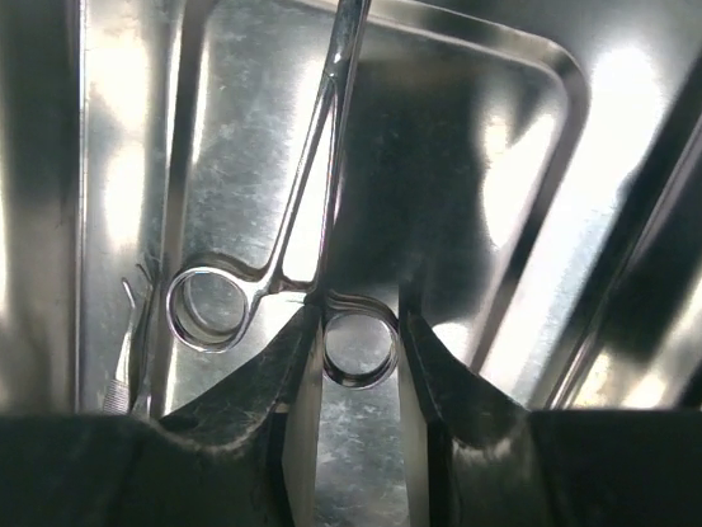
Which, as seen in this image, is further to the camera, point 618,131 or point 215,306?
point 215,306

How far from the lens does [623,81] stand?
12.0 cm

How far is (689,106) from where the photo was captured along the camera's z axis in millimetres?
121

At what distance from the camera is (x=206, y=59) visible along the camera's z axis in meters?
0.13

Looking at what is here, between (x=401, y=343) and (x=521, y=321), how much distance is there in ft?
0.13

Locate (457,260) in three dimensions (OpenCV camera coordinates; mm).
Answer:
(28, -1, 145)

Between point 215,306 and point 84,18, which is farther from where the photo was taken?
point 215,306

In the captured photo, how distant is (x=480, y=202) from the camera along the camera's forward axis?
0.14 m

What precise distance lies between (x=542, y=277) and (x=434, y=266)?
0.095ft

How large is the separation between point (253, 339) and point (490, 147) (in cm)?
8.6

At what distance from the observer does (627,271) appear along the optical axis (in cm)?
13.9

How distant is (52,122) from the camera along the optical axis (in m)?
0.13

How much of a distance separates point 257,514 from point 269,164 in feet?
0.30

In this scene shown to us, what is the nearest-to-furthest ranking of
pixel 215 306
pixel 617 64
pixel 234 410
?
pixel 234 410 → pixel 617 64 → pixel 215 306

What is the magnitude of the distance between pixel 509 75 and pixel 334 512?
0.15 meters

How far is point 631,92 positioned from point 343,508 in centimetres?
15.7

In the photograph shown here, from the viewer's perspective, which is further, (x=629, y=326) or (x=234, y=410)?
(x=629, y=326)

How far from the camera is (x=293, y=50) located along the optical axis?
0.13 m

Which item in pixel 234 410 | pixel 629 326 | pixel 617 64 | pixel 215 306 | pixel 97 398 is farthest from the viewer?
pixel 97 398

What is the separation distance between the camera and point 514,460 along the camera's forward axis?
4.3 centimetres

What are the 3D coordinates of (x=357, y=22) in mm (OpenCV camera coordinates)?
(2, -54, 121)

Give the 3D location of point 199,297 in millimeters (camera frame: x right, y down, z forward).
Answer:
(-43, 10, 159)

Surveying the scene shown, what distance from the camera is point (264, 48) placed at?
0.13 m
